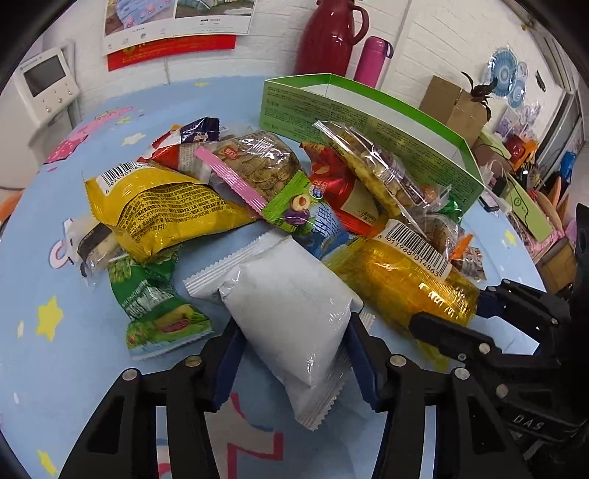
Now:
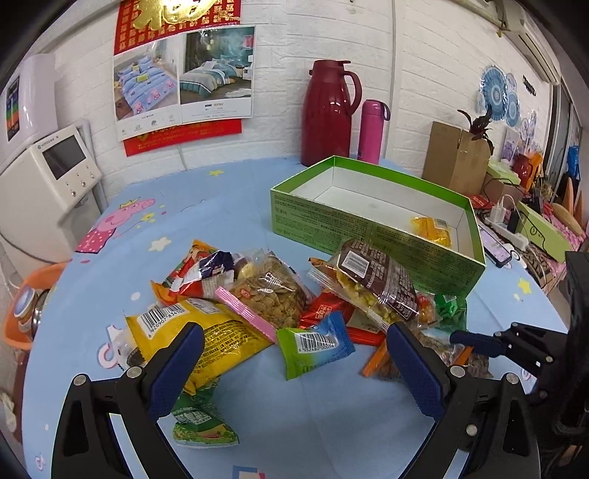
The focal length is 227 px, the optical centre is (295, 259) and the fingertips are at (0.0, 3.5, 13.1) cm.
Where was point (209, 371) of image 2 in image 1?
[174, 230]
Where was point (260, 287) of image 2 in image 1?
[249, 149]
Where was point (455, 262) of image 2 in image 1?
[455, 176]
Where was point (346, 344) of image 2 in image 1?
[342, 227]
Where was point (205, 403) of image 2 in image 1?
[164, 283]
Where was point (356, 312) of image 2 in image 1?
[354, 194]
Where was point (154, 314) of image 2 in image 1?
[119, 168]
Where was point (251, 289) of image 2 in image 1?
[238, 149]
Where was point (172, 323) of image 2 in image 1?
[136, 173]
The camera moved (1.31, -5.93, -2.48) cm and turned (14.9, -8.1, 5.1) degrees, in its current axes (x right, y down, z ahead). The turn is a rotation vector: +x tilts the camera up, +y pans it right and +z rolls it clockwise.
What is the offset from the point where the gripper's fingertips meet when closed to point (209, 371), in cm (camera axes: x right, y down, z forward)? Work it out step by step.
Match in image 1: (174, 230)
Lens distortion: too large to triangulate
Depth ≈ 13.8 cm
Right of the camera ≈ -6.1 cm
Down from the camera ≈ 7.9 cm
Offset = (right, down, depth) − fingertips = (-6.1, 7.9, 13.8) − (0.0, 3.5, 13.1) = (-6.1, 4.4, 0.7) cm
Between the fingers? no
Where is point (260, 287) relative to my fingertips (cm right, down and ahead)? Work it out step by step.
Match in image 1: (249, 149)
Lens distortion: too large to triangulate
Depth ≈ 18.6 cm
Right of the camera = (x − centre x) × depth ÷ focal length = (260 − 295) × 18.6 ÷ 227 = -2.9 cm
Down from the camera = (y − centre y) × depth ÷ focal length = (287 − 259) × 18.6 ÷ 227 = 2.3 cm
Offset = (right, down, depth) − fingertips = (-2.9, 2.3, 18.6) − (0.0, 3.5, 13.1) = (-2.9, -1.2, 5.5) cm
Between the fingers? no
